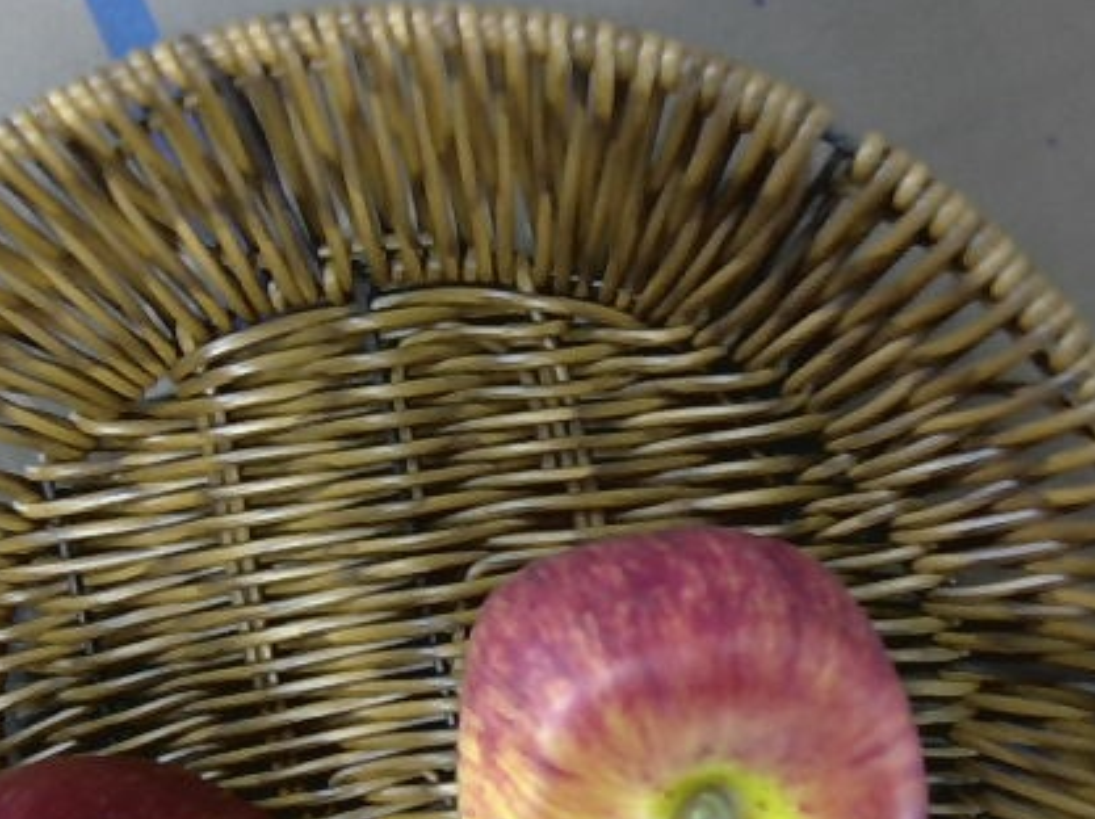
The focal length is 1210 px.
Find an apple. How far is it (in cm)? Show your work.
Position in the image: (691, 788)
Endpoints: (458, 771), (923, 771)
Span in the image = 923 - 458 = 465 px
Actual span ≈ 6.1 cm
Distance from the camera = focal length · actual span / span in the image = 1210 · 6.1 / 465 = 15.9 cm
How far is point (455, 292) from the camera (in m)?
0.205
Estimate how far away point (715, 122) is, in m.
0.180
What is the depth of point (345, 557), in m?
0.213
